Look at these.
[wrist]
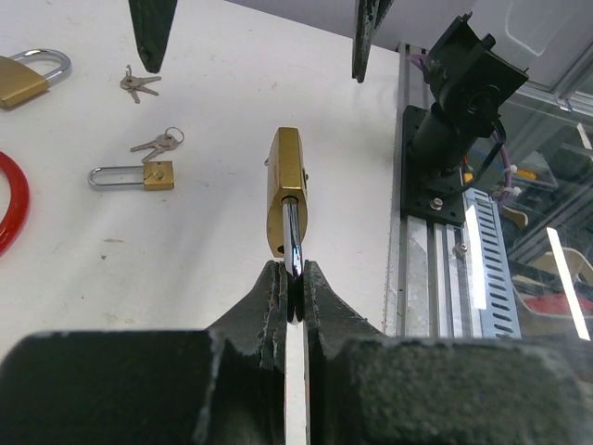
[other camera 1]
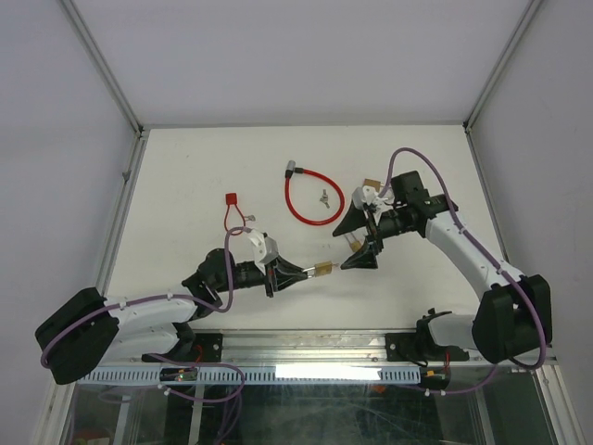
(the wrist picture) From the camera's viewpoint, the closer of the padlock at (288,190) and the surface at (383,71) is the padlock at (288,190).
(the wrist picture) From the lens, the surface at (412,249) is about 14.1 inches away.
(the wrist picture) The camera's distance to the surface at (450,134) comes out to 14.9 inches.
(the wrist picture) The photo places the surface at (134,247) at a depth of 11.7 inches.
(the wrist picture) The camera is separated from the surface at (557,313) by 13.6 inches.
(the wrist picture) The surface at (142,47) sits 6.1 inches from the camera.
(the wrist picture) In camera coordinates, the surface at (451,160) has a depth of 15.9 inches.
